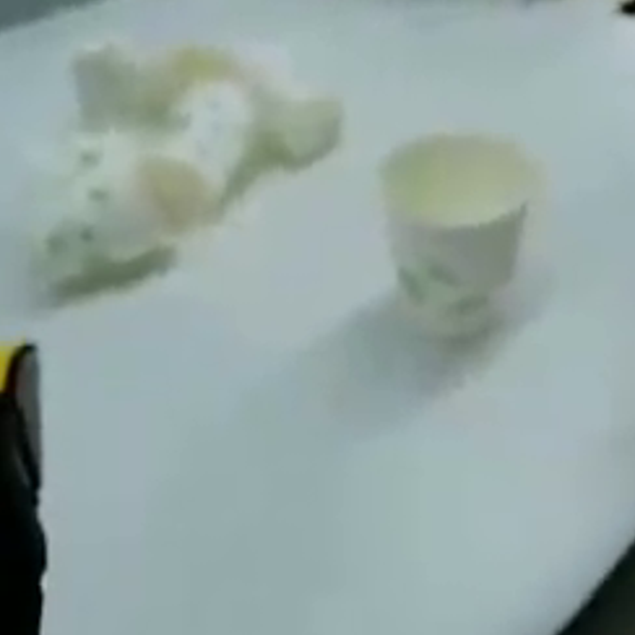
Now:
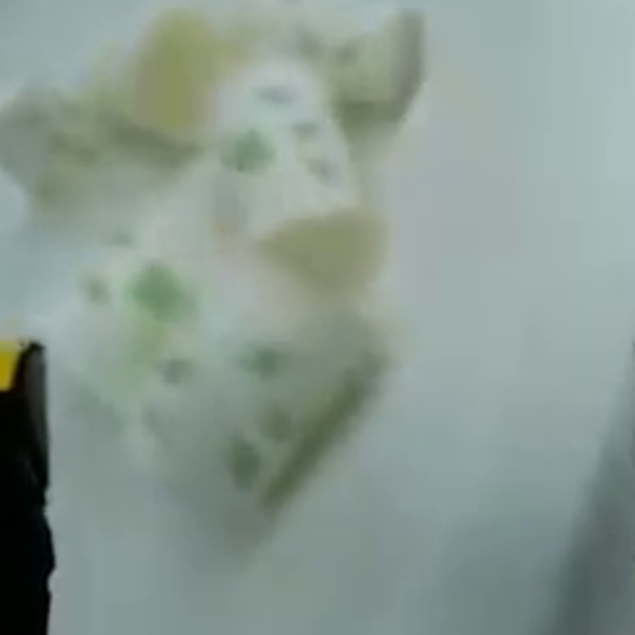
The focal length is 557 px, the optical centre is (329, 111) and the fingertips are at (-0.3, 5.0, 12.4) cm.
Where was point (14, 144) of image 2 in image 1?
[87, 74]
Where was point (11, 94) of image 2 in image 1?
[102, 45]
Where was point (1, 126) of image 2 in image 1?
[86, 61]
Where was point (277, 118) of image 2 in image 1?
[205, 114]
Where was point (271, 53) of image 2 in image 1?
[232, 81]
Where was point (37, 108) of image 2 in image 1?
[108, 58]
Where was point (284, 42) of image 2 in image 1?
[247, 80]
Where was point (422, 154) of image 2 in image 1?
[294, 197]
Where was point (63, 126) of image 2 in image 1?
[120, 79]
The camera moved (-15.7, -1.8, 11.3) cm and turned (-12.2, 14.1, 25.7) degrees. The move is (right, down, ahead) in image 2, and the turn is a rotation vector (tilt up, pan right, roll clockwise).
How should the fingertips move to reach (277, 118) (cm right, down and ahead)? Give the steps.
In image 1: (205, 114)
Lens distortion: small
Corrected for the turn = (205, 114) rotated by (12.2, -14.1, -25.7) degrees = (39, 85)
Shift in x = 39 − 277 = -238 px
Pixels from centre = 39 − 329 = -290 px
Depth = (focal length × move right − pixels from centre × move ahead) / shift = (557 × (-15.7) − (-290) × 11.3) / (-238) = (-8744.9 − (-3277)) / (-238) = -5467.9 / (-238) = 23.0 cm
Right of the camera = (x − centre x) × depth / focal length = (277 − 329) × 23.0 / 557 = -2.1 cm
Down from the camera = (y − centre y) × depth / focal length = (118 − 111) × 23.0 / 557 = 0.3 cm
From the fingertips = (right, down, depth) − fingertips = (-2.1, 0.3, 23.0) − (-0.3, 5.0, 12.4) = (-1.8, -4.7, 10.6) cm
Would the fingertips close on that exact spot? no
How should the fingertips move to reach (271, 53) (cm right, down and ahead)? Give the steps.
In image 1: (232, 81)
Lens distortion: small
Corrected for the turn = (232, 81) rotated by (12.2, -14.1, -25.7) degrees = (49, 39)
Shift in x = 49 − 271 = -222 px
Pixels from centre = 49 − 329 = -280 px
Depth = (focal length × move right − pixels from centre × move ahead) / shift = (557 × (-15.7) − (-280) × 11.3) / (-222) = (-8744.9 − (-3164)) / (-222) = -5580.9 / (-222) = 25.1 cm
Right of the camera = (x − centre x) × depth / focal length = (271 − 329) × 25.1 / 557 = -2.6 cm
Down from the camera = (y − centre y) × depth / focal length = (53 − 111) × 25.1 / 557 = -2.6 cm
From the fingertips = (right, down, depth) − fingertips = (-2.6, -2.6, 25.1) − (-0.3, 5.0, 12.4) = (-2.3, -7.6, 12.7) cm
Would the fingertips close on that exact spot? no
